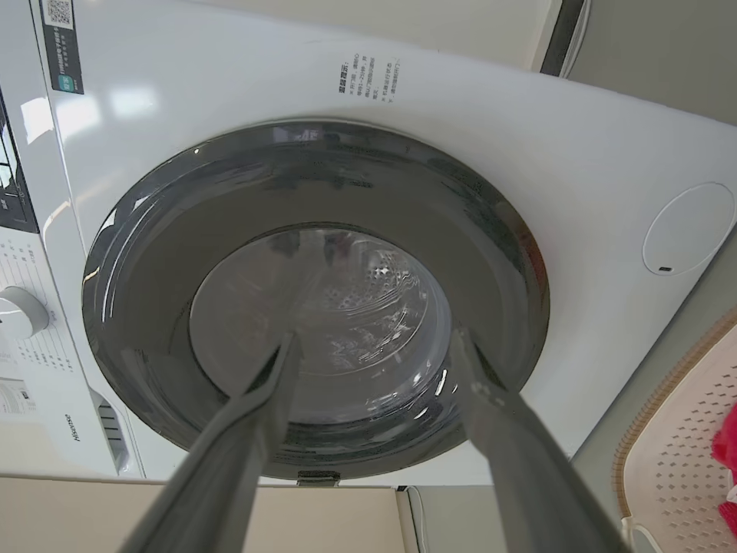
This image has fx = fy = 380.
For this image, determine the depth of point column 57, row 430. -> 49.6 centimetres
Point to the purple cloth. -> not in this picture
